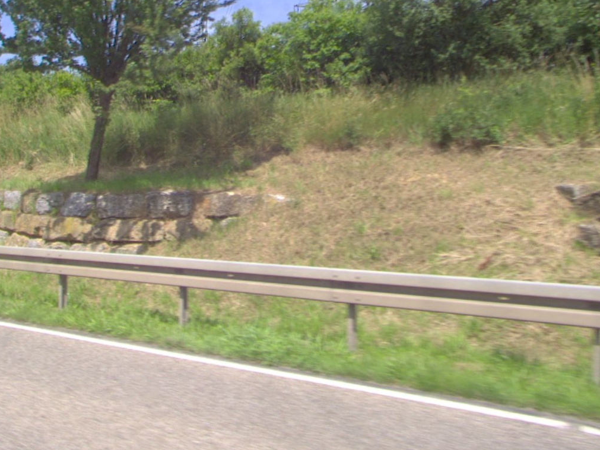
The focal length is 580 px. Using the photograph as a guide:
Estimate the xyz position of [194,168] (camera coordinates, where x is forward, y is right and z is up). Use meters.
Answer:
(11.56, -2.14, 1.08)

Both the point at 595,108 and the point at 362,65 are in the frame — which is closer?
the point at 595,108

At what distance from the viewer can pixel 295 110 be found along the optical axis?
12519 millimetres

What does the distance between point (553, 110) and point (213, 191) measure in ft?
18.4

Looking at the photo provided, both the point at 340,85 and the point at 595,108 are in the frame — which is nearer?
the point at 595,108

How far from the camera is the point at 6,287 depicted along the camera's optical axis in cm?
907

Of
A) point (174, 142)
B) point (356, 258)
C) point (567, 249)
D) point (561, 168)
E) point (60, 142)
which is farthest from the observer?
point (60, 142)

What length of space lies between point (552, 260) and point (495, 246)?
74 cm

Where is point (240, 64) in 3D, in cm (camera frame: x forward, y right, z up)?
(1441, -152, 390)

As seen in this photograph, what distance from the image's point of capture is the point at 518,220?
8.11 meters

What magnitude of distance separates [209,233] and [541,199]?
16.3ft

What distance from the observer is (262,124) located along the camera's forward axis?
11945mm

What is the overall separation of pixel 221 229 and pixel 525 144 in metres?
5.00

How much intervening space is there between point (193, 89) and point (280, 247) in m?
7.39

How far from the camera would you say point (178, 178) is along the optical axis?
417 inches

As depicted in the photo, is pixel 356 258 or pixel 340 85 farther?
pixel 340 85

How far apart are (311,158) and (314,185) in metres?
0.95

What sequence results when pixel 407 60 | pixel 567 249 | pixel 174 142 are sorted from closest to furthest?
pixel 567 249 < pixel 407 60 < pixel 174 142

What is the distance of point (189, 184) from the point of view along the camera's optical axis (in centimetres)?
1037

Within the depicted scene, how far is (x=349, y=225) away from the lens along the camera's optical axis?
891cm

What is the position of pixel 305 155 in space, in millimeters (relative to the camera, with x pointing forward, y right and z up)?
(10994, 78, 1272)

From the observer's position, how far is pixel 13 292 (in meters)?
8.53

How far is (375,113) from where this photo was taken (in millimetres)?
11331
